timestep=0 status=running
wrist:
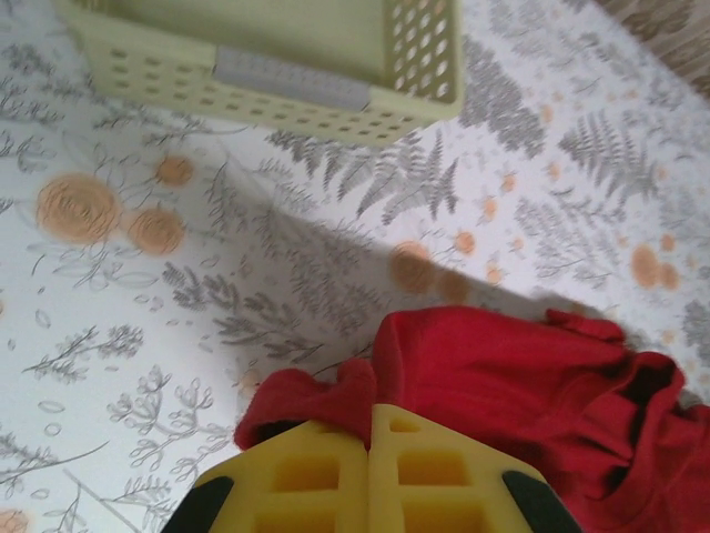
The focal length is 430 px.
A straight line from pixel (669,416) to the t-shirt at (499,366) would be 20.0 centimetres long.
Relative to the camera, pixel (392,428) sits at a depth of 8.0 centimetres.
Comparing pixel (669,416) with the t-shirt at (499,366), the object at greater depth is pixel (669,416).
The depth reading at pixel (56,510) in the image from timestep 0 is 21.5 centimetres.
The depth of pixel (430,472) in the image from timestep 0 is 7.2 centimetres.
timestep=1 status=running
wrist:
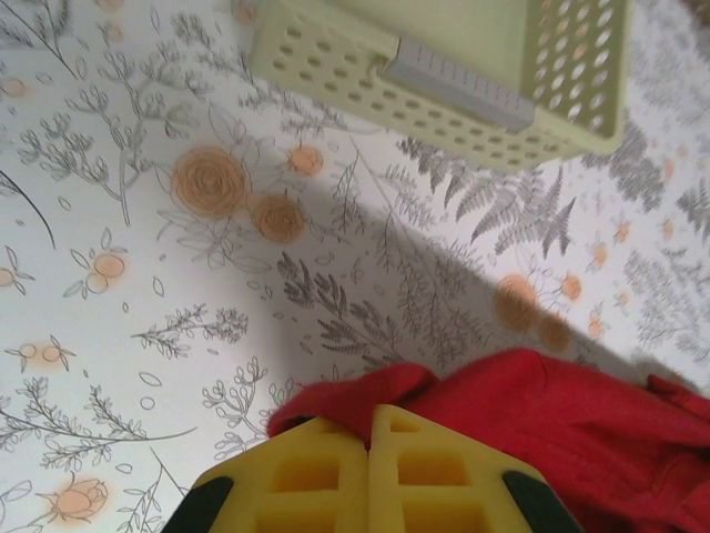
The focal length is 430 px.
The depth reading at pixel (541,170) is 33.0 centimetres.
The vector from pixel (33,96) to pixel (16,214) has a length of 5.8 centimetres.
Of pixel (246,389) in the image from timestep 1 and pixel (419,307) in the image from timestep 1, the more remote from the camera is pixel (419,307) in the image from timestep 1.
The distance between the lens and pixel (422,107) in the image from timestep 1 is 24.2 centimetres.
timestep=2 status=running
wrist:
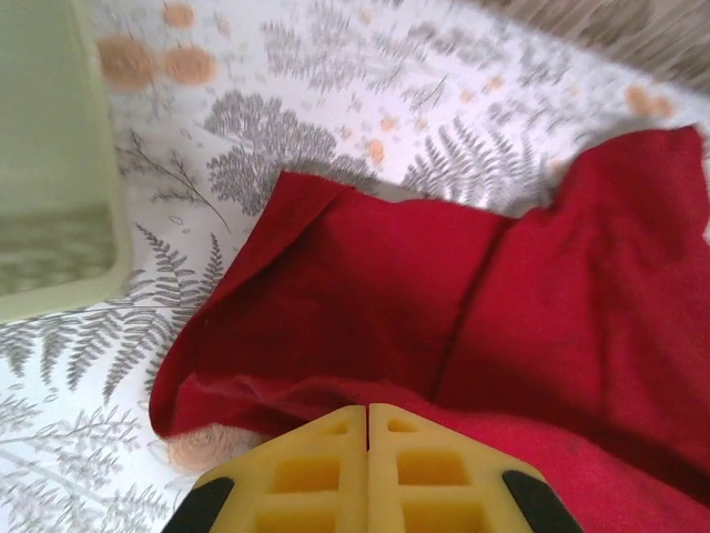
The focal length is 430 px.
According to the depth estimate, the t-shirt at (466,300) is 32.0 centimetres from the camera.
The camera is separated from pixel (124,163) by 26.3 centimetres.
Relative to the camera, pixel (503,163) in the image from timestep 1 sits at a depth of 29.3 centimetres.
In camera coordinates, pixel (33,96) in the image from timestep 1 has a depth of 20.5 centimetres.
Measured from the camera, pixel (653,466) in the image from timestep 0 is 36.2 centimetres away.
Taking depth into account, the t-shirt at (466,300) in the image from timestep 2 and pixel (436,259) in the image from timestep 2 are 3.8 centimetres apart.
